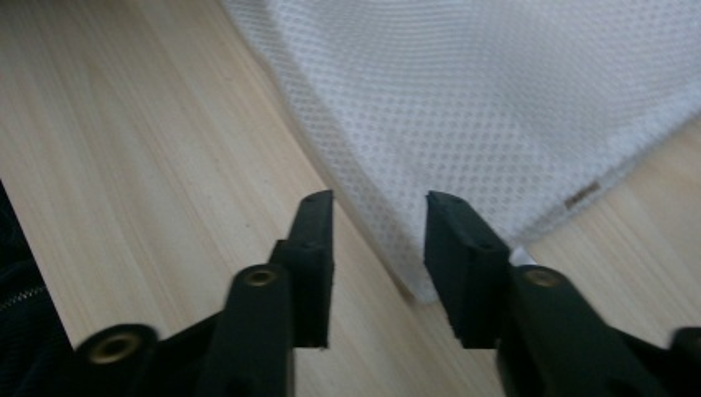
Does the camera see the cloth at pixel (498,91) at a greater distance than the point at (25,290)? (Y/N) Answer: N
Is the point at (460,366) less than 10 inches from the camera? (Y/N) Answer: Y
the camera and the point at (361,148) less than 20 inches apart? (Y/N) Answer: Y
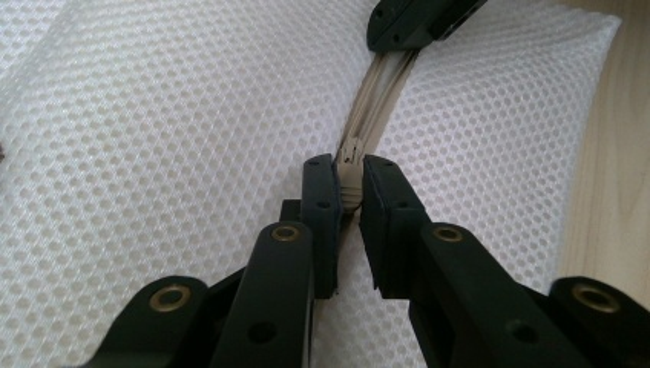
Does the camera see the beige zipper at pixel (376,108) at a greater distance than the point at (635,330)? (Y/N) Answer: Y
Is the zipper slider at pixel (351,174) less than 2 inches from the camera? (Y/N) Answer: N
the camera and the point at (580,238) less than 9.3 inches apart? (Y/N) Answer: Y
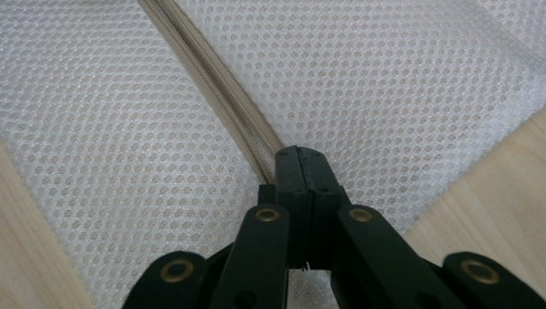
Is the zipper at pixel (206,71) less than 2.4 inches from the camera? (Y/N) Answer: N
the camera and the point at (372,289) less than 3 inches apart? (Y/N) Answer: Y
